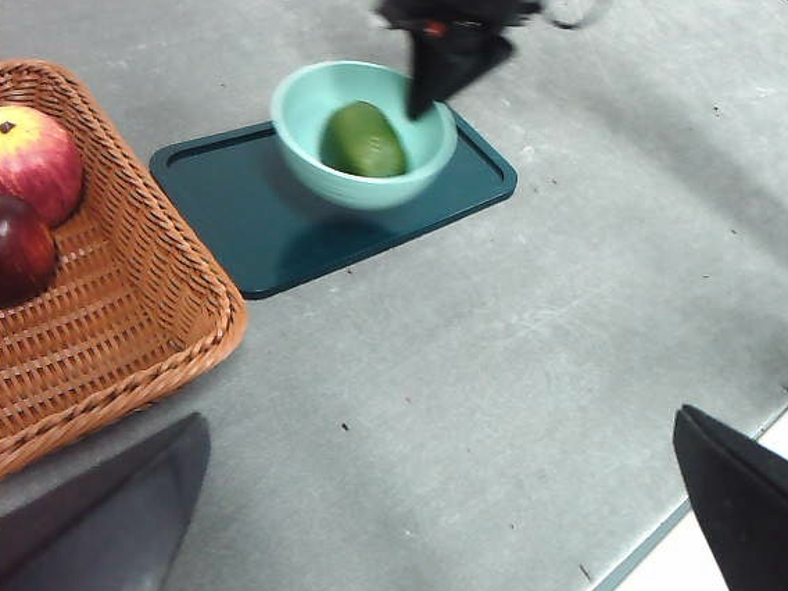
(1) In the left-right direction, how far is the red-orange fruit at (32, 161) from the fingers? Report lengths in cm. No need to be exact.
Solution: 25 centimeters left.
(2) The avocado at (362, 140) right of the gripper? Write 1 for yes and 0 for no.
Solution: 0
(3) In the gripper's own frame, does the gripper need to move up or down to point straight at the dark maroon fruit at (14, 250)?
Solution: It's down in the gripper's frame.
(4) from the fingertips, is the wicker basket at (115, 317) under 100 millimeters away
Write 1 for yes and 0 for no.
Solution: 0
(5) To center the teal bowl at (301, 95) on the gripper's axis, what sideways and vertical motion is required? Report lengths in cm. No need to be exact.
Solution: The alignment correction needed for the teal bowl at (301, 95) in the gripper frame is 11 centimeters left and 3 centimeters up.
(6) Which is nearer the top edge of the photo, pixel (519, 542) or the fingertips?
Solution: The fingertips are closer to the top edge than pixel (519, 542).
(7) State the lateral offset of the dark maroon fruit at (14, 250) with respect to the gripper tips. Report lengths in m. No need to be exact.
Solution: About 0.24 meters left, I think.
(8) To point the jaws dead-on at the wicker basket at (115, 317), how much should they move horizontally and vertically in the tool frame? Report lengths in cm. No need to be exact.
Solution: The gripper should go 20 centimeters left and 9 centimeters down.
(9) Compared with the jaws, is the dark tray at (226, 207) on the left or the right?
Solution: I'm going with left.
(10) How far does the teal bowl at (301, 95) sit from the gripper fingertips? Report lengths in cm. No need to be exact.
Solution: Roughly 39 centimeters.
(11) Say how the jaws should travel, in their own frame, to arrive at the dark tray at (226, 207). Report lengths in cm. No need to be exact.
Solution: The TCP reaches the dark tray at (226, 207) after a tool-frame translation of 16 centimeters left, 5 centimeters down and 36 centimeters forward.
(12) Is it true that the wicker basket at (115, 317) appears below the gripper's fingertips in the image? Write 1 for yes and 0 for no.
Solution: 0.
